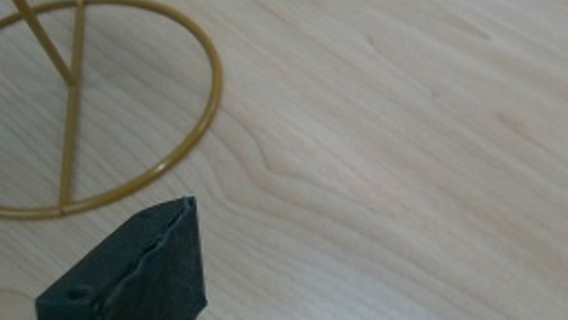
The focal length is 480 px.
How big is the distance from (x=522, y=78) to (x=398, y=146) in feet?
0.30

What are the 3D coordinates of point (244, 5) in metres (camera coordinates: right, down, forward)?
(-0.024, -0.098, 0.320)

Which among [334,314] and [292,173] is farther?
[292,173]

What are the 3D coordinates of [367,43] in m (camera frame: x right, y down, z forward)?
(0.052, -0.071, 0.293)

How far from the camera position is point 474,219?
0.714 ft

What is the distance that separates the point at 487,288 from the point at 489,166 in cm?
6.7

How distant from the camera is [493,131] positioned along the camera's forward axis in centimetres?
24.7

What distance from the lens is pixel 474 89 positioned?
26.6 centimetres

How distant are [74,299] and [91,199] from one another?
0.582 feet

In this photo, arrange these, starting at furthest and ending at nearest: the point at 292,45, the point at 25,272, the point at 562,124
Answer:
the point at 292,45
the point at 562,124
the point at 25,272

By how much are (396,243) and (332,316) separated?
4.5cm

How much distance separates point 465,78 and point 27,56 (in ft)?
0.83

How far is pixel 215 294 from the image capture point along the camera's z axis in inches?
8.13

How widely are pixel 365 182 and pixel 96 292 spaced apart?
180 millimetres

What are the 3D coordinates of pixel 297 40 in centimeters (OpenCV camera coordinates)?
(0.9, -7.2, 29.7)

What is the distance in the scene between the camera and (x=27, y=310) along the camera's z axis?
8.22 inches

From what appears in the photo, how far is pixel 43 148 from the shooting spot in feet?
0.85

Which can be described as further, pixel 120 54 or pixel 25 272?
pixel 120 54

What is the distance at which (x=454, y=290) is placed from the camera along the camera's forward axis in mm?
198

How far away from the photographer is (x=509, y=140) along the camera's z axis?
0.24m

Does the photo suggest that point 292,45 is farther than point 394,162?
Yes

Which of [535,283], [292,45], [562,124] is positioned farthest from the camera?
[292,45]

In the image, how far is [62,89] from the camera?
0.28 meters
